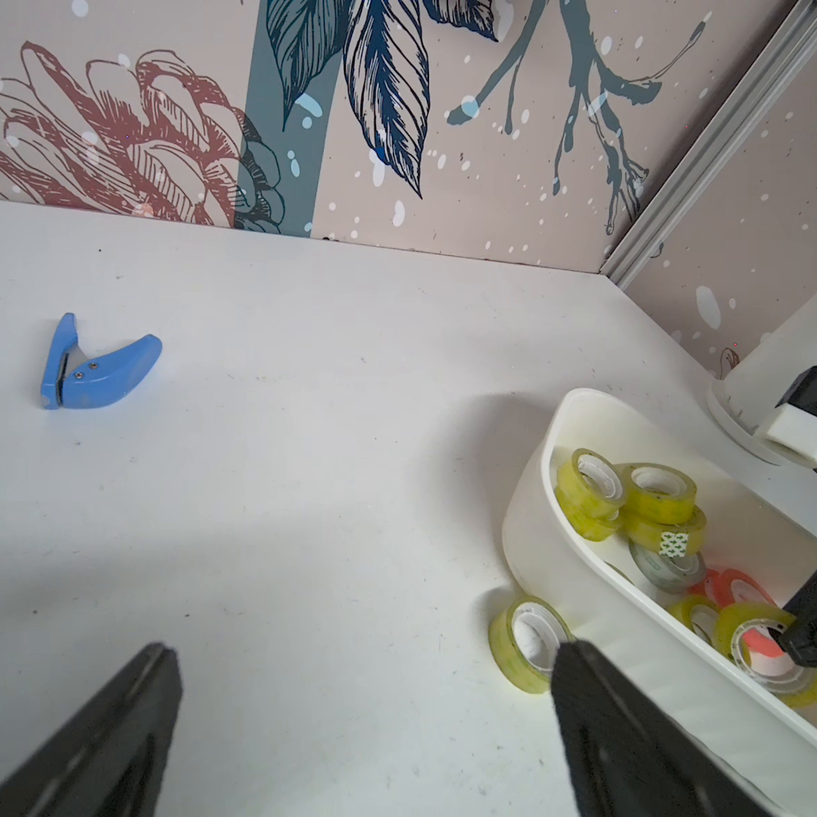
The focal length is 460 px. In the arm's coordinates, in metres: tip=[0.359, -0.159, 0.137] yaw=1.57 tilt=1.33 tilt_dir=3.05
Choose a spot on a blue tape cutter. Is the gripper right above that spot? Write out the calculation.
Blue tape cutter: pixel (91, 368)
Spot straight below the gripper: (253, 790)
Gap right in the picture ≈ -0.121 m
Gap up in the picture ≈ 0.157 m
Picture right, in the arm's axes = (cos(yaw), sin(yaw)) = (cos(1.57), sin(1.57)) = (0.001, 1.000)
Picture up, in the arm's axes = (-sin(yaw), cos(yaw)) = (-1.000, 0.001)
Move = gap right × picture right + gap up × picture up = -0.121 × (0.001, 1.000) + 0.157 × (-1.000, 0.001) = (-0.157, -0.121) m
New position = tip + move = (0.359, -0.159) + (-0.157, -0.121) = (0.202, -0.280) m
Distance to move = √((-0.157)² + (-0.121)²) = 0.198 m
Lined up (within 0.02 m)? 0.198 ≥ 0.02, so no
